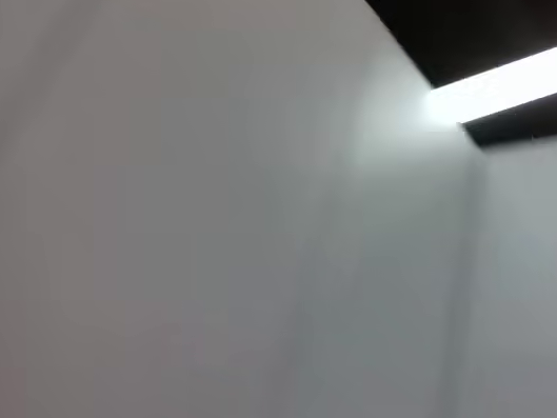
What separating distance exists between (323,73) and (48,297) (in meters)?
0.386

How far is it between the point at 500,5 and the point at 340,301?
5.494ft

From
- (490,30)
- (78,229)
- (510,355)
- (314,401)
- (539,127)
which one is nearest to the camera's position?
(78,229)

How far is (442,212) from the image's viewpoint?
82.3 cm

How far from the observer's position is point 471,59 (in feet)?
7.320

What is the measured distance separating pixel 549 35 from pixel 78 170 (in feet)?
6.433

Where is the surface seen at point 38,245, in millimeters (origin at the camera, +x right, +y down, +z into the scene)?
(-148, 23, 401)

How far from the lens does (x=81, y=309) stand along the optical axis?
41.5cm

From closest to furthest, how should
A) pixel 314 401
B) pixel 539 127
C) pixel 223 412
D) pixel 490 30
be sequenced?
pixel 223 412 → pixel 314 401 → pixel 490 30 → pixel 539 127

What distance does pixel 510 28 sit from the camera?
6.778 feet

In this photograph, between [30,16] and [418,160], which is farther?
[418,160]

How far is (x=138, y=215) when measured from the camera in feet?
1.515

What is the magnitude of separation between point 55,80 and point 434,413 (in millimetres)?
534

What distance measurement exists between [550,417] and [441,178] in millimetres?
312

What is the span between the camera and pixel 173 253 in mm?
479

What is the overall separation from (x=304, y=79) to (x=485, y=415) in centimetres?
43.3

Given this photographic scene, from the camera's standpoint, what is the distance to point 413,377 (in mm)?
705

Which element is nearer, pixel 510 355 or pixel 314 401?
pixel 314 401

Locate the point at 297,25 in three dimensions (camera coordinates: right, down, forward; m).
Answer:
(0.019, -0.185, 0.653)

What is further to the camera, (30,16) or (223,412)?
(223,412)

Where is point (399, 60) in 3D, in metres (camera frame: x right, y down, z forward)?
(0.151, -0.185, 0.803)

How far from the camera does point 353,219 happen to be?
0.669 meters

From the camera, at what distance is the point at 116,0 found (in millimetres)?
483
